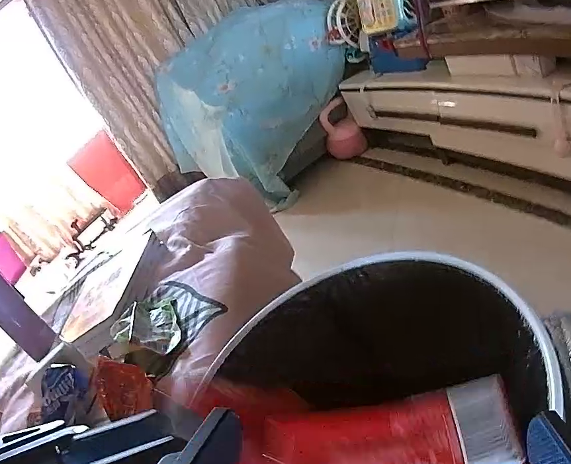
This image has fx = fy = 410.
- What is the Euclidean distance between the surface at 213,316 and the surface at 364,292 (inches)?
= 5.5
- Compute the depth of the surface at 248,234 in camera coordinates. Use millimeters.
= 505
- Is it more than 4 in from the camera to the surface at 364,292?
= yes
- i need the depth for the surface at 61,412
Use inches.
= 12.0
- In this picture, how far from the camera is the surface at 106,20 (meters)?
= 1.937
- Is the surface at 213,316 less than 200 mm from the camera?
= no
